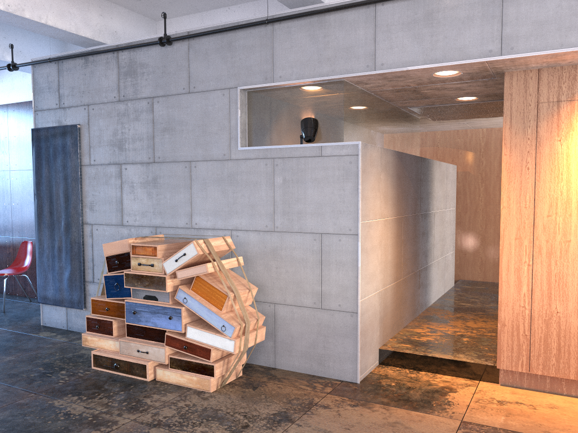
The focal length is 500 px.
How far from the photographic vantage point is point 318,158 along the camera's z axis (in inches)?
177

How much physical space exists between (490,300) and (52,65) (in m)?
6.54

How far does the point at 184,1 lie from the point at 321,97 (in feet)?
8.46

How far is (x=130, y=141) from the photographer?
5.54 meters

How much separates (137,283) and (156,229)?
3.37 ft

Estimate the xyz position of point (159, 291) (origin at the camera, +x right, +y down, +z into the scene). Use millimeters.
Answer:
(-1371, 586, 4547)

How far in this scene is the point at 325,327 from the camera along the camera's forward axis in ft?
15.0

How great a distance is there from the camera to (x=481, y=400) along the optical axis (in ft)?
13.4

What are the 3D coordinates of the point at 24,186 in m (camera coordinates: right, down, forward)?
(-4.60, -0.65, 8.04)

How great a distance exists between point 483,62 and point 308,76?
1.50 meters

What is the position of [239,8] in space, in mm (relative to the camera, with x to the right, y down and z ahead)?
(-853, -2636, 6018)

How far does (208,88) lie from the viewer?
501 centimetres

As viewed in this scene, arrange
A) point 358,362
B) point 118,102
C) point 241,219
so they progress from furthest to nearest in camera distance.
1. point 118,102
2. point 241,219
3. point 358,362

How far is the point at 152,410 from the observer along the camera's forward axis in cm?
392

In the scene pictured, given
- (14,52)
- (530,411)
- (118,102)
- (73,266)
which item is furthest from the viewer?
(14,52)

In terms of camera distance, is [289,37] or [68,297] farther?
[68,297]

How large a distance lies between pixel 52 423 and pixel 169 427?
35.0 inches

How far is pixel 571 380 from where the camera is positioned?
418 centimetres

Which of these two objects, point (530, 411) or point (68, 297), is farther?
point (68, 297)

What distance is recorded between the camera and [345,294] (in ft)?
14.7

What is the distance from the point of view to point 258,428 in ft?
11.8

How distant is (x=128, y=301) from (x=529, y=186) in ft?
12.2

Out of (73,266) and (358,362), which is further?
(73,266)
